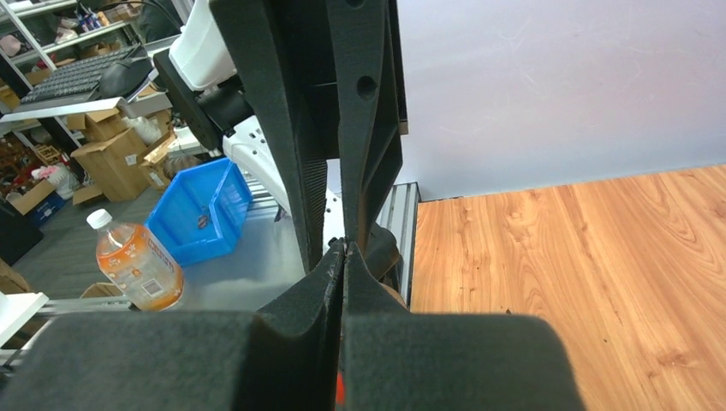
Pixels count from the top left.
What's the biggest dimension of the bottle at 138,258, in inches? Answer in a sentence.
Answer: The true length of the bottle at 138,258, not its pixel size, is 8.0 in.
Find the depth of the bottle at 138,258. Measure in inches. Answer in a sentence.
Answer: The camera sees the bottle at 138,258 at a depth of 23.7 in.
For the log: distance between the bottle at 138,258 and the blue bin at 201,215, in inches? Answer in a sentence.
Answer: The straight-line distance between the bottle at 138,258 and the blue bin at 201,215 is 11.1 in.
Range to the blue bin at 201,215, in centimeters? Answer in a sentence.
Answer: The blue bin at 201,215 appears at a camera distance of 87.7 cm.
